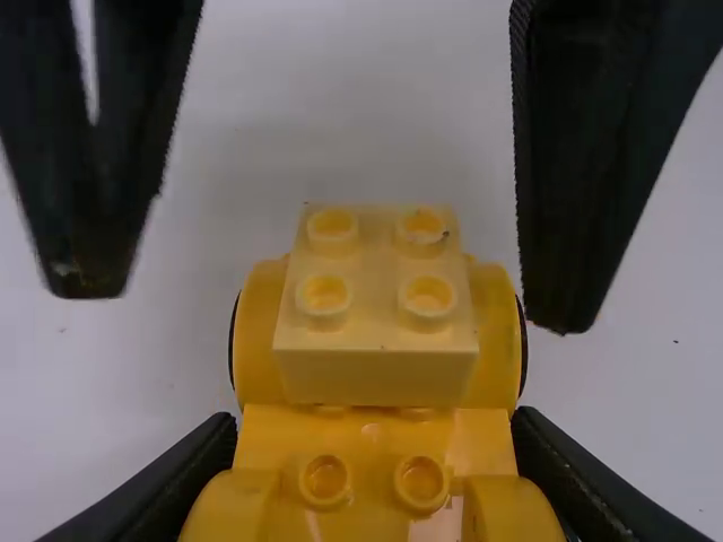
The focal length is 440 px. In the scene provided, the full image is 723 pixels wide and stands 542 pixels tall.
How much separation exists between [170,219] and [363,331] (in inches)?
4.03

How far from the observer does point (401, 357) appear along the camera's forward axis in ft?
0.213

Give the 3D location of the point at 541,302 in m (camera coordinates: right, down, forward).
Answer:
(0.026, 0.004, 0.066)

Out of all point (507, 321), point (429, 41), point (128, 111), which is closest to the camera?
point (128, 111)

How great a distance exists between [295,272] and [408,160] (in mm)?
99

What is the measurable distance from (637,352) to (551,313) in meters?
0.068

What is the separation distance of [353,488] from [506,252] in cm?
8.8

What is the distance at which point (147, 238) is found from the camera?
0.137 metres

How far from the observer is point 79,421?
0.342 ft

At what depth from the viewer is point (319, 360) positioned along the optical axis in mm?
66

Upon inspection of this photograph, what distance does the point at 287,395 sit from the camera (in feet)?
0.245

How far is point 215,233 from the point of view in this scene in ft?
0.454

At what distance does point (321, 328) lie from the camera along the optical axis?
0.065 metres

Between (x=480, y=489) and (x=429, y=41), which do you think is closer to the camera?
(x=480, y=489)

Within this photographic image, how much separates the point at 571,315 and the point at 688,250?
0.101 meters

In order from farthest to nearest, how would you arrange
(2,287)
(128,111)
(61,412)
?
(2,287) > (61,412) > (128,111)

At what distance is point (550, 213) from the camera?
0.063m

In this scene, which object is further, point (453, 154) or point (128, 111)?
point (453, 154)

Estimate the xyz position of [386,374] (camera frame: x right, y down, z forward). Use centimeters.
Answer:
(0.2, 1.5, 6.8)

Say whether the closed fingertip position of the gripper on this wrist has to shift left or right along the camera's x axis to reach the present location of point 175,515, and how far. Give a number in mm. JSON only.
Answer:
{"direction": "left", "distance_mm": 30}

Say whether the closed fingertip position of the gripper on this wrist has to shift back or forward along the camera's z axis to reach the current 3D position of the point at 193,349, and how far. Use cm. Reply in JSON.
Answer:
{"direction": "forward", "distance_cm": 2.1}

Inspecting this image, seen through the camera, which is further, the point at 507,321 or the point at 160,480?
the point at 507,321

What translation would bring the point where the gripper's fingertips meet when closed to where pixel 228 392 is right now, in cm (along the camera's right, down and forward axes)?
(-3.6, -0.5, 1.4)

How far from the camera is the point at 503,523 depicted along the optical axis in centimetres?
6.2

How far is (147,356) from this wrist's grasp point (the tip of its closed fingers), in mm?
63

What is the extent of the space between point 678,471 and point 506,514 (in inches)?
2.46

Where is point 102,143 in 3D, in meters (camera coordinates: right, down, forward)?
(-0.035, -0.017, 0.057)
